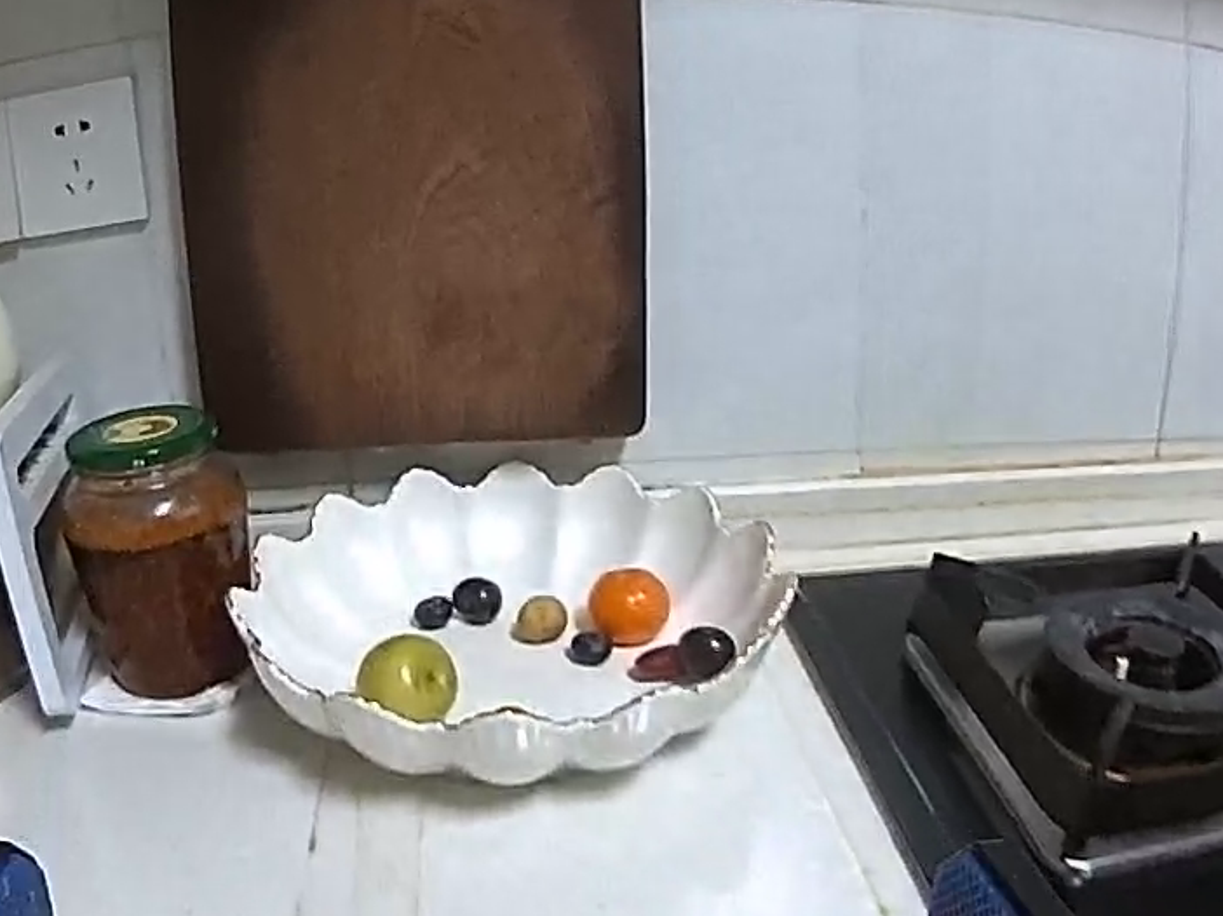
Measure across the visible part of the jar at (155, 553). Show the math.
Physical size ≈ 9.4 cm
Opposite edges: (78, 578), (246, 525)
Size in the image = √((246 - 78)² + (578 - 525)²) = 176 px
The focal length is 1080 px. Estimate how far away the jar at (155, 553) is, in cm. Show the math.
Distance from the camera = focal length · physical size / size in the image = 1080 · 9.4 / 176 = 57.7 cm
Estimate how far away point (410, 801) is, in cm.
48.6
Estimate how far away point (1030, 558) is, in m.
0.650
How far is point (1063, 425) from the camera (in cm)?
68.4
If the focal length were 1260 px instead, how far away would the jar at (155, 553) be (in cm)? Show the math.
Distance from the camera = focal length · physical size / size in the image = 1260 · 9.4 / 176 = 67.3 cm
